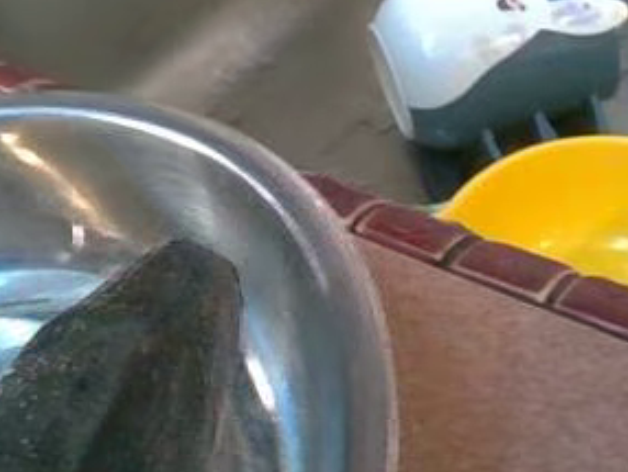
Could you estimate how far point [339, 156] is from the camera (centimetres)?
42.4 centimetres

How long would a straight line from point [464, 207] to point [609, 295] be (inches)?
6.2 inches

